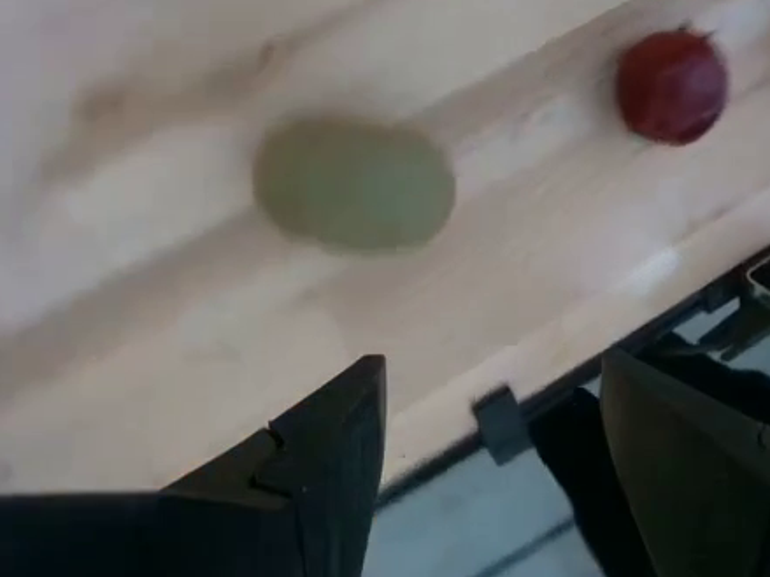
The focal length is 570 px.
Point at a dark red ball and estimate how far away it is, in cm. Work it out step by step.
Pixel: (670, 83)
Endpoints: (671, 30), (671, 144)
Span in pixels = 144 - 30 = 114 px
Physical span ≈ 4.5 cm
Distance = focal length · physical span / span in pixels = 570 · 4.5 / 114 = 22.5 cm
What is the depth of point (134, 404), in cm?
24.1
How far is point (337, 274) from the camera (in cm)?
25.0
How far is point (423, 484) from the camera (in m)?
0.340
